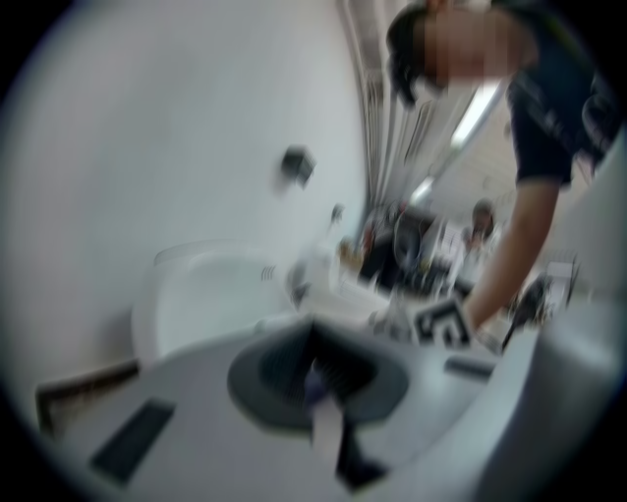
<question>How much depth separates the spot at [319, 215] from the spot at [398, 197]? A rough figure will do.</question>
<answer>244 centimetres</answer>
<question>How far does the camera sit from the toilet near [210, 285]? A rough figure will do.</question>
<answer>24 centimetres</answer>
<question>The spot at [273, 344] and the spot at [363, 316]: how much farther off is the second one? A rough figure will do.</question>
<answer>98 centimetres</answer>
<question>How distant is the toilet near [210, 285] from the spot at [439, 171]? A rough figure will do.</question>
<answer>384 centimetres</answer>
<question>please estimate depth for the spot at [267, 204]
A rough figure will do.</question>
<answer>72 centimetres</answer>
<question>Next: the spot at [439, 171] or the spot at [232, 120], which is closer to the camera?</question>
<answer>the spot at [232, 120]</answer>
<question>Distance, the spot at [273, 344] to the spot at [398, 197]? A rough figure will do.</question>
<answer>480 centimetres</answer>
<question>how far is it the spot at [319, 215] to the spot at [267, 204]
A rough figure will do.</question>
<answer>75 centimetres</answer>
